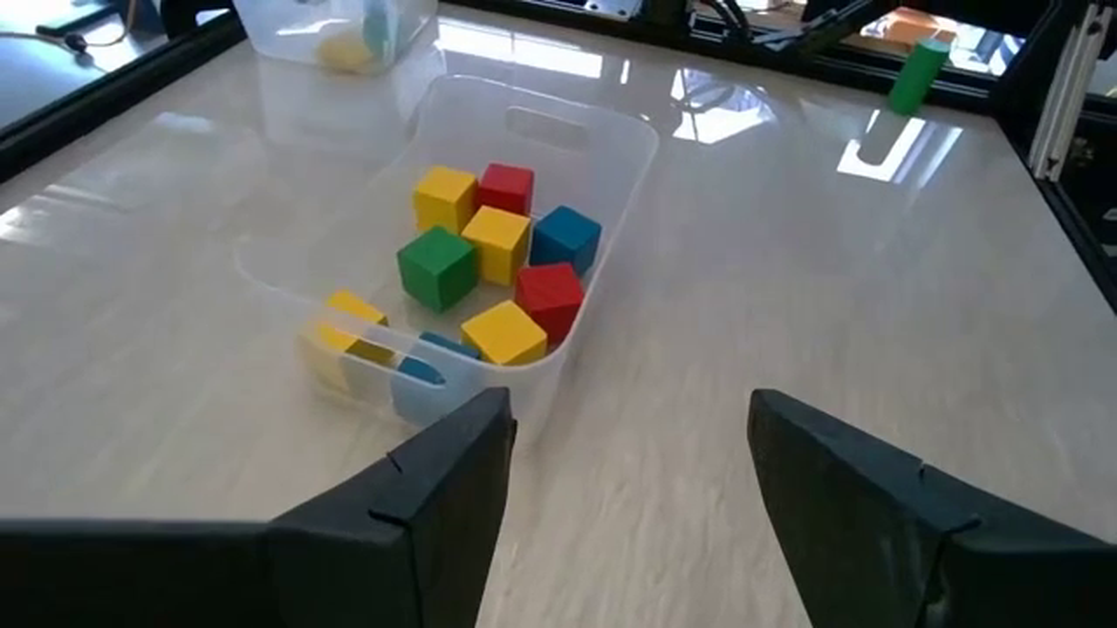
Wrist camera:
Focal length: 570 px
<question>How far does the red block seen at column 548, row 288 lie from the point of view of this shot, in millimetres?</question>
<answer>Somewhere near 284 mm.</answer>
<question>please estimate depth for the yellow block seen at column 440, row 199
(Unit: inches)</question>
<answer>About 12.8 in from the camera.</answer>
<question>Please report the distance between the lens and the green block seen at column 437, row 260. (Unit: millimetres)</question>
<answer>Roughly 290 mm.</answer>
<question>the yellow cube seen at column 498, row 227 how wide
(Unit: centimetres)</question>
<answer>Roughly 3.7 cm.</answer>
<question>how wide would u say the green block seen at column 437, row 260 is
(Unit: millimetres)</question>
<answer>My estimate is 44 mm.</answer>
